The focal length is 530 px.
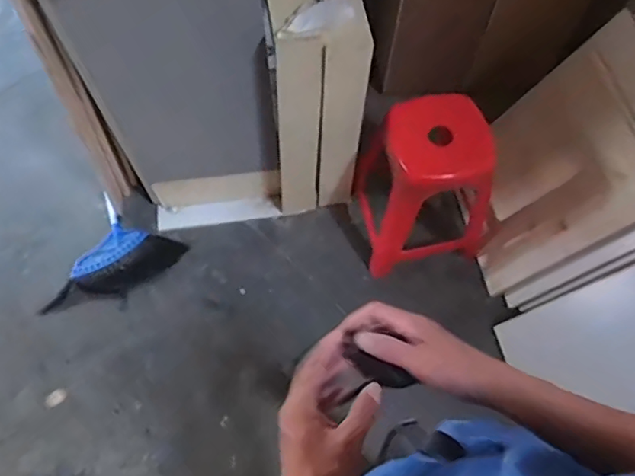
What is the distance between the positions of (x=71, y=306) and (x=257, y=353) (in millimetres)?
557

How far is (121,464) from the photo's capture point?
1.356 metres

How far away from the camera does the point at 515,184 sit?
1.386 meters

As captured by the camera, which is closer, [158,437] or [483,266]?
[158,437]

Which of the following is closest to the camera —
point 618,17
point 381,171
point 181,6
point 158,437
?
point 181,6

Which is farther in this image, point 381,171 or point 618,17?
point 381,171

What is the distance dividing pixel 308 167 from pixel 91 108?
56.9 cm

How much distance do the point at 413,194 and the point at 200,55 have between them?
653 mm

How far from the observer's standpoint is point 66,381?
4.704ft

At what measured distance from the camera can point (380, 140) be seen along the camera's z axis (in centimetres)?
144.1

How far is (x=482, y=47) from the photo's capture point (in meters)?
1.633

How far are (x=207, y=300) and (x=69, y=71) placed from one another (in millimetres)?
721

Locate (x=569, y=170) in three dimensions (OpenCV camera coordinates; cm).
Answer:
(61.4, -16.6, 128.4)

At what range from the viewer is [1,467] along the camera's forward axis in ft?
4.472

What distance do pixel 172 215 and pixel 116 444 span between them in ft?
2.158

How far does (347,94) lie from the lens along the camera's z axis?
1.187 meters

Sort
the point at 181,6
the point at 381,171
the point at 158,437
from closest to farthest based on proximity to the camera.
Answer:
the point at 181,6 < the point at 158,437 < the point at 381,171

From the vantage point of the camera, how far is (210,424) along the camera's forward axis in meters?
1.426

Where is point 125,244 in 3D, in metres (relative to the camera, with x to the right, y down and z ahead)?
(-0.584, 0.018, 1.608)

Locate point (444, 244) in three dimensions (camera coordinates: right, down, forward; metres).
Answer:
(0.374, 0.018, 1.550)

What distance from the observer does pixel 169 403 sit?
140.9 centimetres

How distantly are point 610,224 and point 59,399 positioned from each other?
1476 mm

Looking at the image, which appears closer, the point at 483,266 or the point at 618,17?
the point at 618,17
